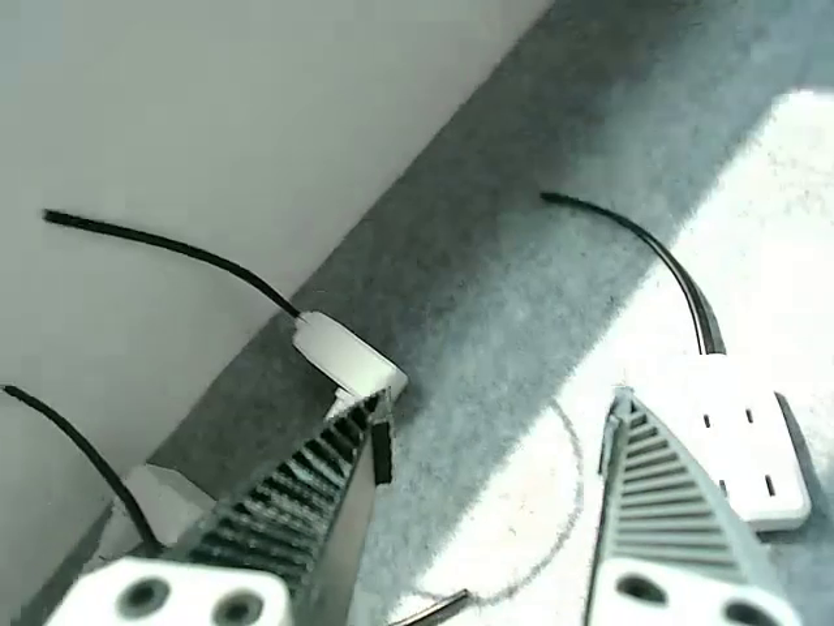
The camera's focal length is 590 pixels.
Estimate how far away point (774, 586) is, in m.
0.075
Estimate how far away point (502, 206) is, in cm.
29.9
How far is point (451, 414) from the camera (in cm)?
25.1
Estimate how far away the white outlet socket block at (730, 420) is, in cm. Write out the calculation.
Physical size ≈ 6.1 cm
Opposite edges: (679, 360), (808, 512)
Size in pixels = sqrt((808 - 679)^2 + (512 - 360)^2) = 199 px
Depth = focal length * physical size / size in pixels = 590 * 6.1 / 199 = 18.1 cm
